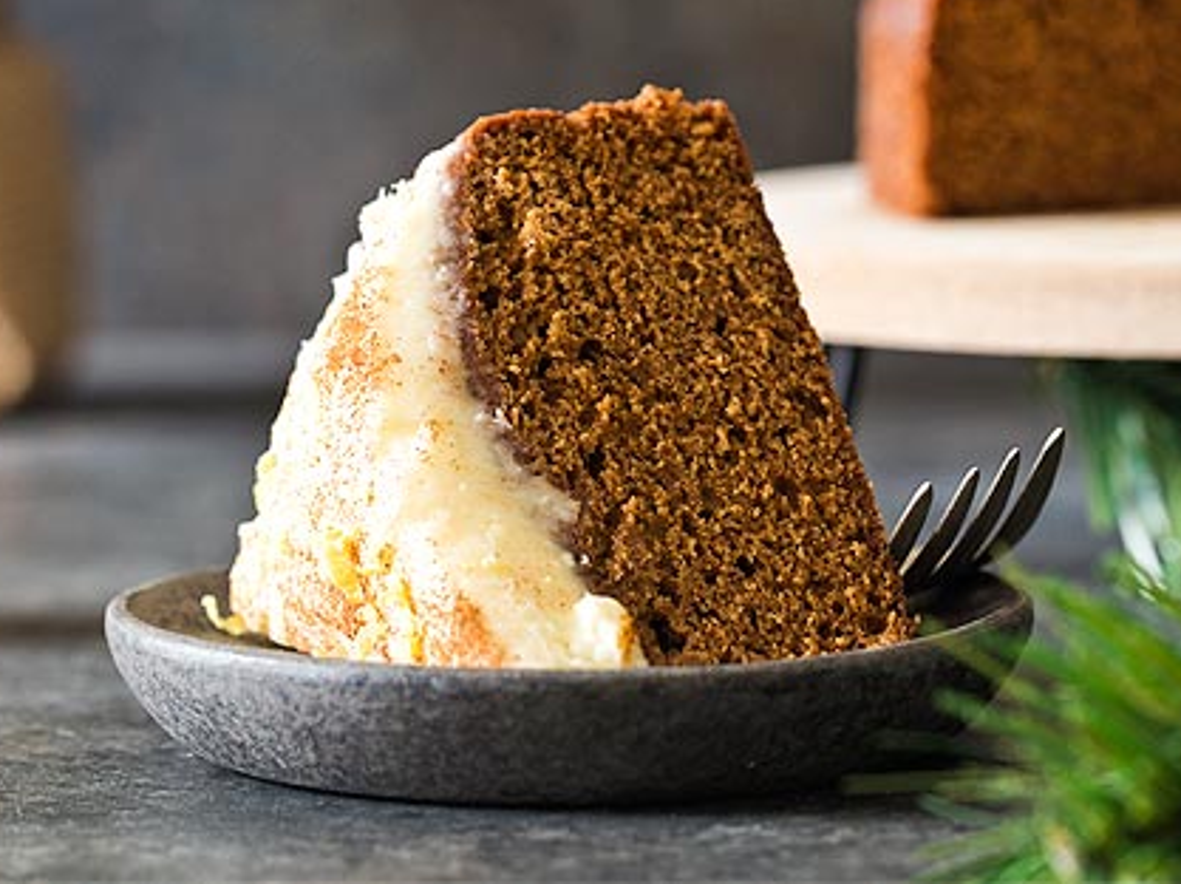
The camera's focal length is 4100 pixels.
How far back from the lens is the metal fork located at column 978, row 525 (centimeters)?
72.3
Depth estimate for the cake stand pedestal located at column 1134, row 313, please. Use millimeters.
839
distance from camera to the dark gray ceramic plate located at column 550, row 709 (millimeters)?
645
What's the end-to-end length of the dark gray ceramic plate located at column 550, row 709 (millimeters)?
136
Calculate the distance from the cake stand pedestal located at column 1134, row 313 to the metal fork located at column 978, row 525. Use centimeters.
12.9
